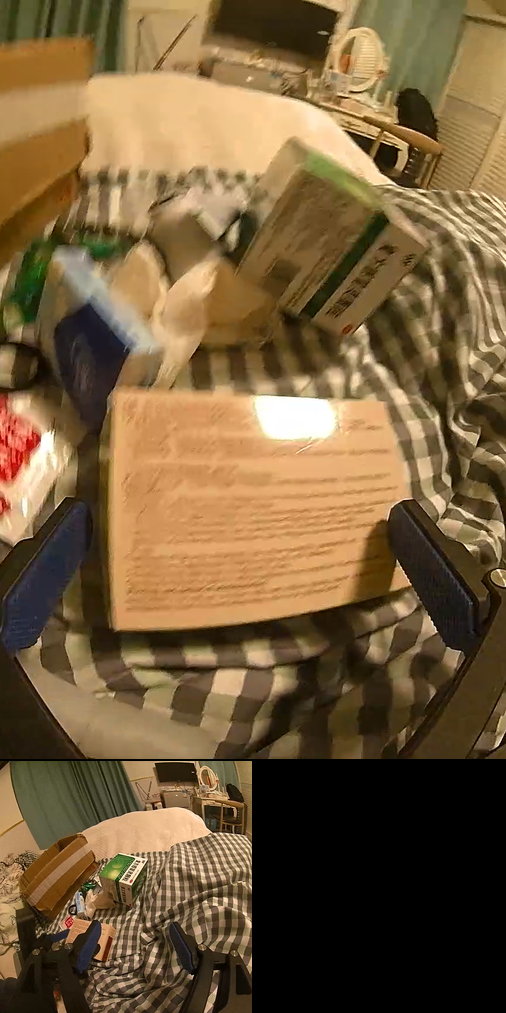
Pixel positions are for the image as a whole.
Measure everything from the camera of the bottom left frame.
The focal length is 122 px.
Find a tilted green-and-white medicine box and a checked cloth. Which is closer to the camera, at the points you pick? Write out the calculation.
Tilted green-and-white medicine box: pixel (125, 879), depth ~ 23.2 cm
Checked cloth: pixel (204, 896), depth ~ 18.2 cm
Comparison: 18.2 < 23.2
Closer: checked cloth
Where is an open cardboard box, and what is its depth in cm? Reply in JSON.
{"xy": [57, 875], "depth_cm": 29.7}
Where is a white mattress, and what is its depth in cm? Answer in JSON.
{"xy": [145, 828], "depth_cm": 50.7}
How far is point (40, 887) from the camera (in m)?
0.26
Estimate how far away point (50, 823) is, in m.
1.04
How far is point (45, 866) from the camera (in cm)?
25.8
